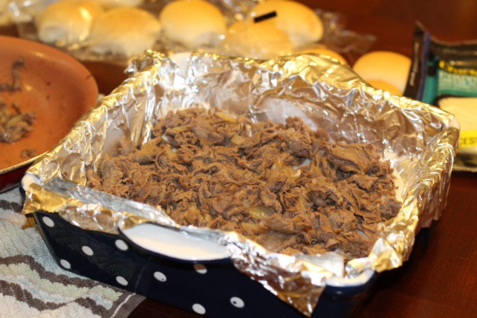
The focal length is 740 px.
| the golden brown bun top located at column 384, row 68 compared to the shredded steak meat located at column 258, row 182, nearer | the shredded steak meat |
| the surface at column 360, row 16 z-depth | 993 mm |
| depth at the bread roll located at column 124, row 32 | 872 mm |
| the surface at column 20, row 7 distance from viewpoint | 941 mm |
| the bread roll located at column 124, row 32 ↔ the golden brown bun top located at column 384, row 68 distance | 304 mm |
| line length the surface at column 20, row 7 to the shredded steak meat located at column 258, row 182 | 480 mm |
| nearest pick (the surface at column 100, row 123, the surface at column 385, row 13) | the surface at column 100, row 123 |
